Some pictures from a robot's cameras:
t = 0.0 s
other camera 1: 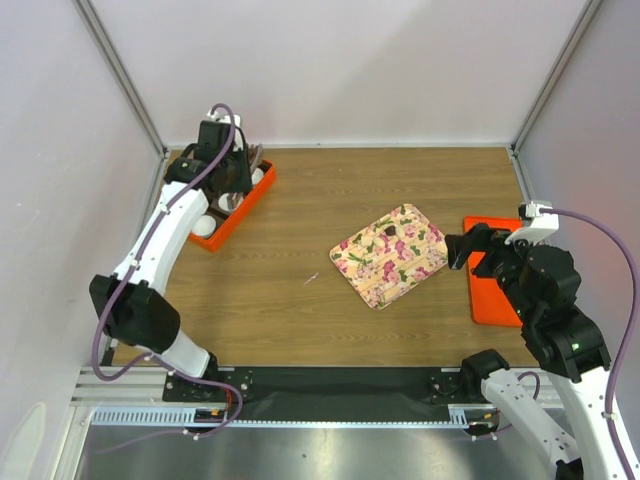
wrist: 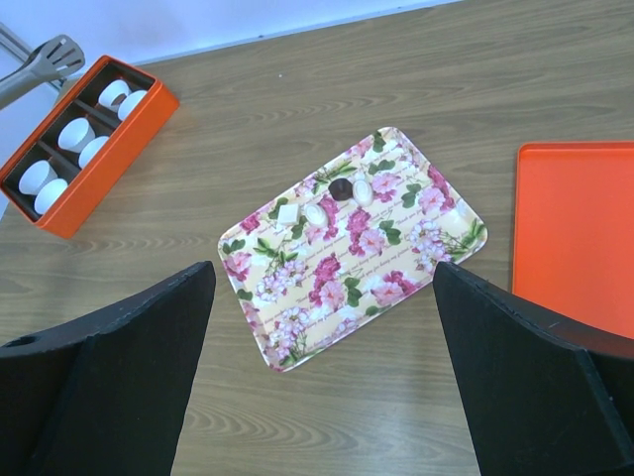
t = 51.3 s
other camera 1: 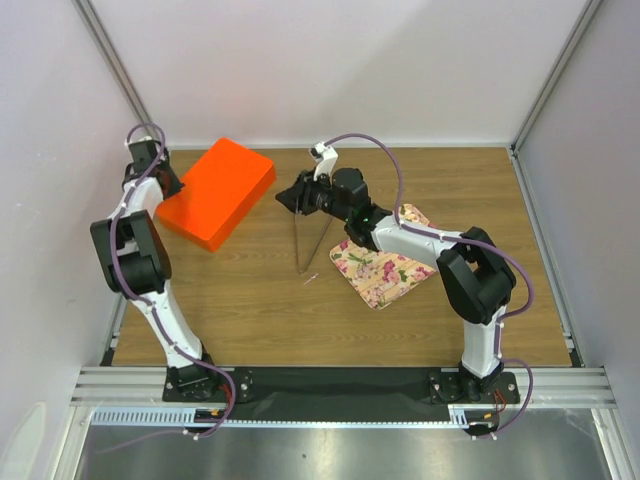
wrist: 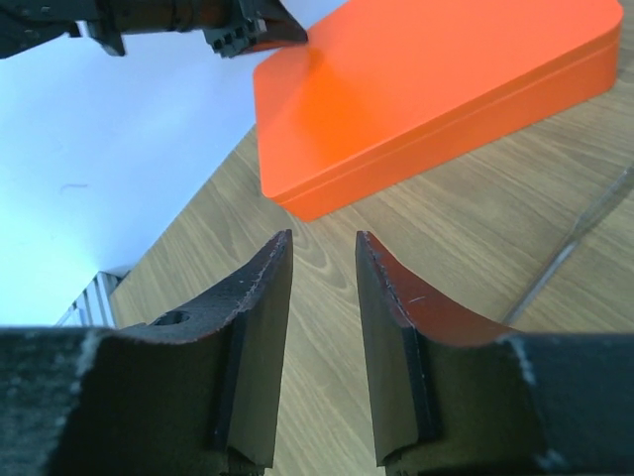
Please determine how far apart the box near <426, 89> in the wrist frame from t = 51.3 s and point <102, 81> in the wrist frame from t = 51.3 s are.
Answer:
My estimate is 389mm.
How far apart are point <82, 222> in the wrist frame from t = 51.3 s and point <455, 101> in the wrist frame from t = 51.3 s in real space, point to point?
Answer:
517mm or so.
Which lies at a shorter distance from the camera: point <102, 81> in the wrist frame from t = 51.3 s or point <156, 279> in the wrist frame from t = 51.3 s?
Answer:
Point <102, 81> in the wrist frame from t = 51.3 s is the nearer one.
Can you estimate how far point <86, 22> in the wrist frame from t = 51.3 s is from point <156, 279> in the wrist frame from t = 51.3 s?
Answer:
~386mm
